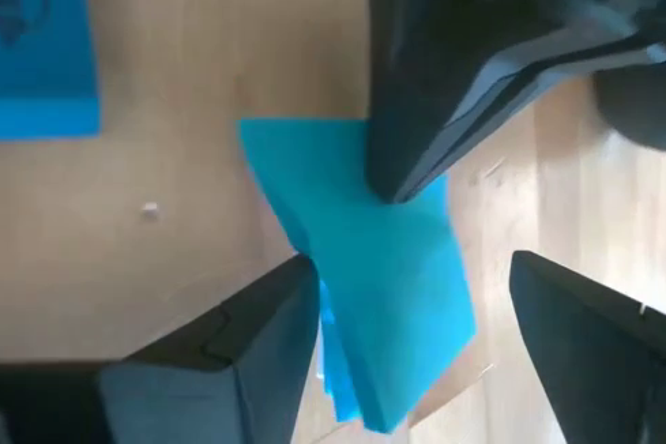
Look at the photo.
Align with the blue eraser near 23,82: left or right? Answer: Left.
